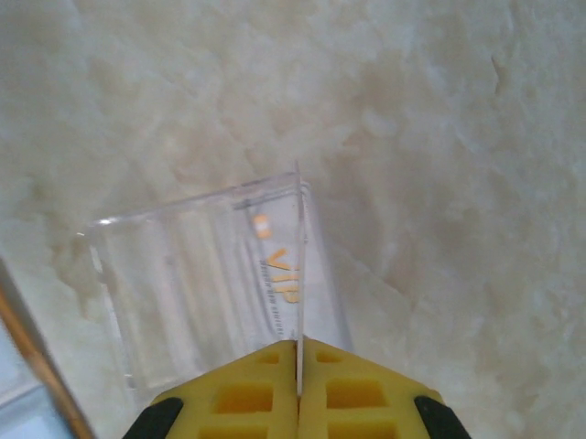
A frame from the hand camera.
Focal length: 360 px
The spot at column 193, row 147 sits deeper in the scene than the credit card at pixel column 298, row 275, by 0.050 meters.
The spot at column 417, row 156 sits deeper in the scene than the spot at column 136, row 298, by 0.039 meters.
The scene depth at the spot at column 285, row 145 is 0.229 meters.
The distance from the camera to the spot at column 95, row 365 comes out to 0.204 meters.
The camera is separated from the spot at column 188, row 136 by 0.216 meters.
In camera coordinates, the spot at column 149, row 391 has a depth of 0.210 meters.
